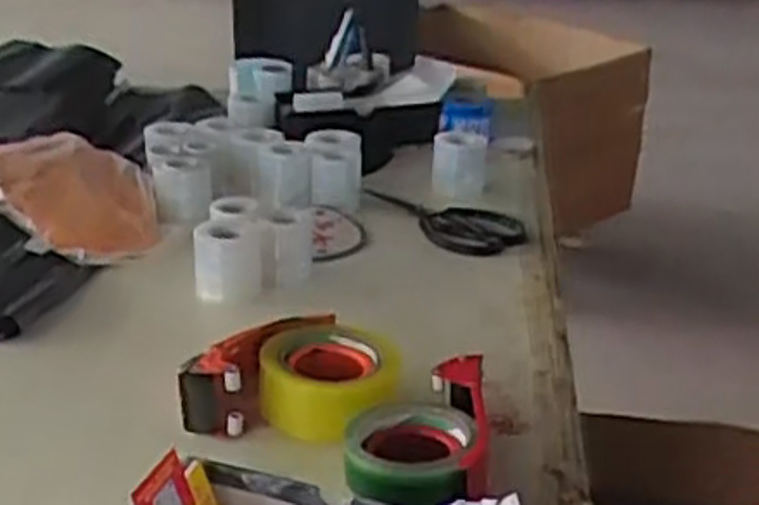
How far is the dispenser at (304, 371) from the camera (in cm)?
84.6
